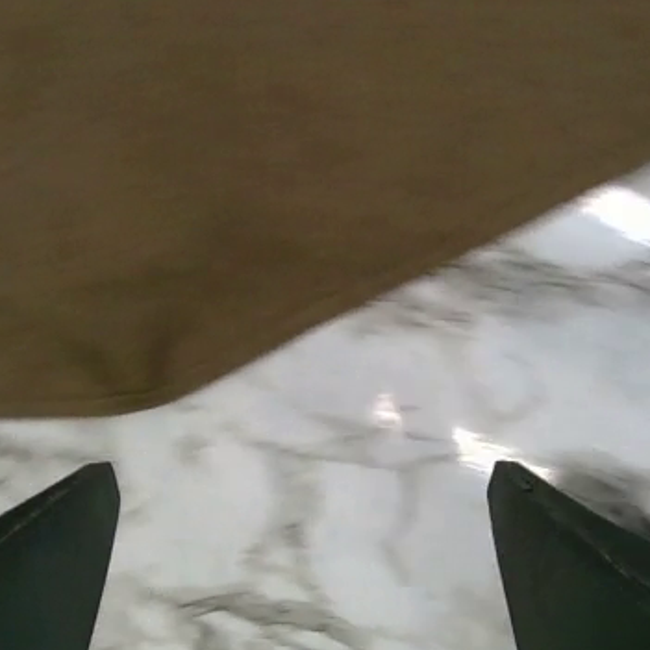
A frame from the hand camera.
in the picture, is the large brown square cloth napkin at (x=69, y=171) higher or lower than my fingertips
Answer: Higher
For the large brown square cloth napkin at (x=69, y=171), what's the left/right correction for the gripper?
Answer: Left by 9.8 cm
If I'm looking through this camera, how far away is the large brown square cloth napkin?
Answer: ~29.1 cm
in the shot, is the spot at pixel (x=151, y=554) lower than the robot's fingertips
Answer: Yes
